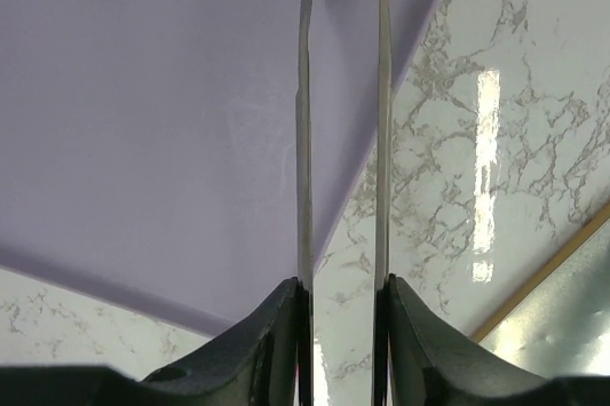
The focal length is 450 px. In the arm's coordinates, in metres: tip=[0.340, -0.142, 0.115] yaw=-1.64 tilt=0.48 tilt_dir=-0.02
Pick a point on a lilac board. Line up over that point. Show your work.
Lilac board: at (136, 77)
Spot straight below the gripper: (349, 192)
Gap right in the image ≈ -0.103 m
Gap up in the image ≈ 0.061 m
Image right, in the arm's axes = (cos(yaw), sin(yaw)) = (cos(-1.64), sin(-1.64)) = (-0.069, -0.998)
Image up, in the arm's axes = (-sin(yaw), cos(yaw)) = (0.998, -0.069)
Move = gap right × image right + gap up × image up = -0.103 × (-0.069, -0.998) + 0.061 × (0.998, -0.069) = (0.068, 0.099) m
Goal = tip + move = (0.340, -0.142) + (0.068, 0.099) = (0.408, -0.043) m
Length of the move = √(0.068² + 0.099²) = 0.120 m
Lined up to begin with (within 0.02 m)? 0.120 ≥ 0.02, so no
